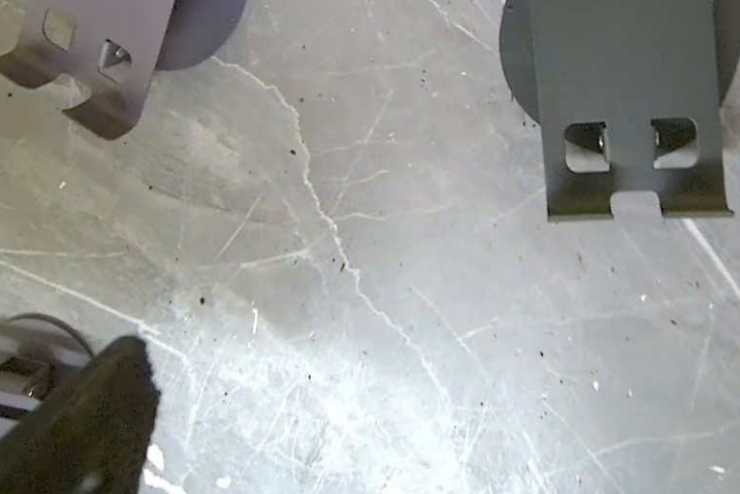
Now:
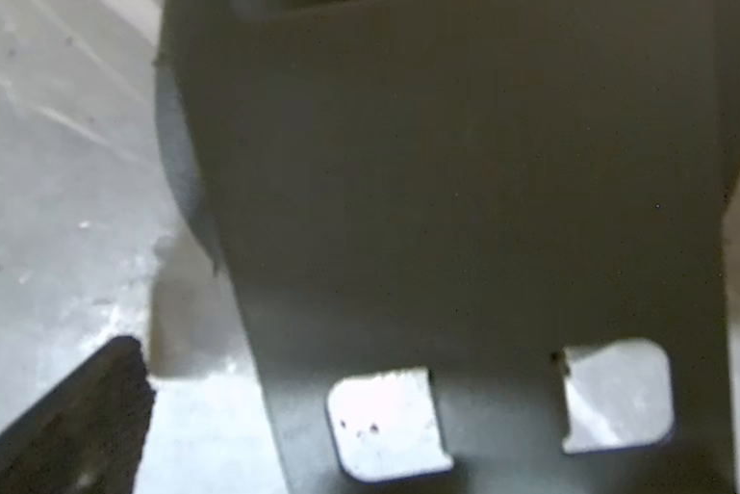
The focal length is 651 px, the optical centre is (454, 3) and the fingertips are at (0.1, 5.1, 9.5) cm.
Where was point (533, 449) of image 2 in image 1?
[642, 165]
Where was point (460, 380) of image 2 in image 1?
[616, 133]
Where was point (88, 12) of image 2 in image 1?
out of view
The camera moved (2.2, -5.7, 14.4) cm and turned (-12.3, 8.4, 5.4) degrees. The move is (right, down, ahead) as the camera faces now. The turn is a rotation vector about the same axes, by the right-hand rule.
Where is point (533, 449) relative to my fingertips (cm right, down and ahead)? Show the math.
Match in image 1: (642, 165)
Lens distortion: small
Without the rotation = (642, 165) rotated by (12.3, -8.4, -5.4) degrees = (545, 6)
Shift in y = 6 - 449 = -443 px
Pixels from centre = 6 - 3 = 3 px
Depth = (focal length · move down - pixels from centre · move ahead) / shift = (651 · (-5.7) - 3 · 14.4) / (-443) = (-3710.7 - 43.2) / (-443) = -3753.9 / (-443) = 8.5 cm
Right of the camera ≈ 1.0 cm
Down from the camera ≈ 5.4 cm
From the fingertips = (right, down, depth) - fingertips = (1.0, 5.4, 8.5) - (0.1, 5.1, 9.5) = (0.9, 0.3, -1.0) cm
Between the fingers? yes
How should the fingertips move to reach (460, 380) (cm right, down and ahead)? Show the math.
Match in image 1: (616, 133)
Lens distortion: small
Without the rotation = (616, 133) rotated by (12.3, -8.4, -5.4) degrees = (520, -21)
Shift in y = -21 - 380 = -401 px
Pixels from centre = -21 - 3 = -24 px
Depth = (focal length · move down - pixels from centre · move ahead) / shift = (651 · (-5.7) - (-24) · 14.4) / (-401) = (-3710.7 - (-345.6)) / (-401) = -3365.1 / (-401) = 8.4 cm
Right of the camera ≈ 0.1 cm
Down from the camera ≈ 4.5 cm
From the fingertips = (right, down, depth) - fingertips = (0.1, 4.5, 8.4) - (0.1, 5.1, 9.5) = (0.0, -0.6, -1.1) cm
Between the fingers? yes
